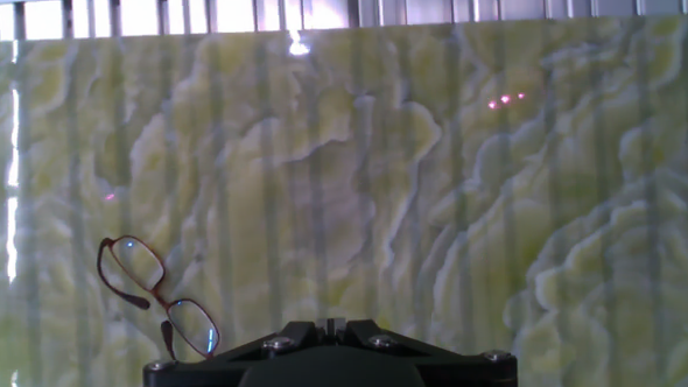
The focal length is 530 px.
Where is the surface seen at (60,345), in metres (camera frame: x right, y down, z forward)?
(-0.233, 0.125, 0.436)

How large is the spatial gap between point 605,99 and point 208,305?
373 millimetres

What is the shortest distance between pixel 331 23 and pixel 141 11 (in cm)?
15.8

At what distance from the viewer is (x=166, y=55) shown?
17.13 inches

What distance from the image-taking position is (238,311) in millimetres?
438

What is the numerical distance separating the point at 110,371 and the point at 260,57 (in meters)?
0.287

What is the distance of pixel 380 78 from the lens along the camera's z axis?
1.437 ft

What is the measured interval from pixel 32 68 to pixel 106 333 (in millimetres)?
227

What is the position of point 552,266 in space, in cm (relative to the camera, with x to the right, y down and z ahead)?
(17.3, 6.0, 44.0)

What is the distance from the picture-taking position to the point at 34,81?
1.422 ft

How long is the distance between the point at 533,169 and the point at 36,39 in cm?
42.5

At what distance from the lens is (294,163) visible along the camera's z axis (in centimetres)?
43.8

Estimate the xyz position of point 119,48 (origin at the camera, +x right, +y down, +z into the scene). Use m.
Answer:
(-0.185, -0.120, 0.434)

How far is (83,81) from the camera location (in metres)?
0.434

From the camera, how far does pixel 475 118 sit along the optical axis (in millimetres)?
440

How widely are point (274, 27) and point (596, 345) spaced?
37.6cm

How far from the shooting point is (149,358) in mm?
437

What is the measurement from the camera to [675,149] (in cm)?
44.2
